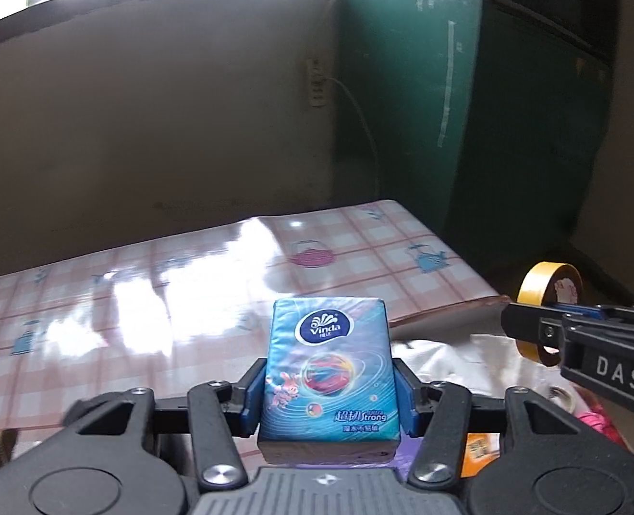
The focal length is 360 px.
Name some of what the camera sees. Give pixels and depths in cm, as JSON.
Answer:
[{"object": "blue Vinda tissue pack", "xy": [329, 366], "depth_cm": 12.6}, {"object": "yellow tape roll", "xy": [535, 289], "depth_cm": 15.4}, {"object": "green door", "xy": [523, 126], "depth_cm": 71.9}, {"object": "open box", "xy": [451, 306], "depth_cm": 37.6}, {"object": "white cloth", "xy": [451, 357], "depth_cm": 28.7}, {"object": "checked tablecloth", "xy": [139, 294], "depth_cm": 42.5}]

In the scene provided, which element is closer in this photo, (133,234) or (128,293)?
(128,293)

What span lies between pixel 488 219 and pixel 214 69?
856 mm

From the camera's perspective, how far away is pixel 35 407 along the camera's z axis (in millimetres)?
270

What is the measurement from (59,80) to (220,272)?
80.2 cm

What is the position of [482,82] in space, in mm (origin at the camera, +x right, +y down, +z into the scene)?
(330, -364, 611)

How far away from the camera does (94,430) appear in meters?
0.071

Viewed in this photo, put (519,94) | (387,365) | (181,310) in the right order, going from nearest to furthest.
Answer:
1. (387,365)
2. (181,310)
3. (519,94)

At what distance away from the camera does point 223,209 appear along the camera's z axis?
3.770ft

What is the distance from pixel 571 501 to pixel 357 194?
3.724 ft

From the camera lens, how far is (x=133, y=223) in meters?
1.022

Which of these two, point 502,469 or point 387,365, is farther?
point 387,365

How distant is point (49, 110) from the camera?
72.2 centimetres

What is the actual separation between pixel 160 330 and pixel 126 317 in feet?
0.182

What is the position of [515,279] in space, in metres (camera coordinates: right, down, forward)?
(0.683, 0.067, 1.098)

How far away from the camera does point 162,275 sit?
0.458m

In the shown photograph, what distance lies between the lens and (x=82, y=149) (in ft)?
2.722

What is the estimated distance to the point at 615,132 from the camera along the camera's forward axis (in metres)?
0.856
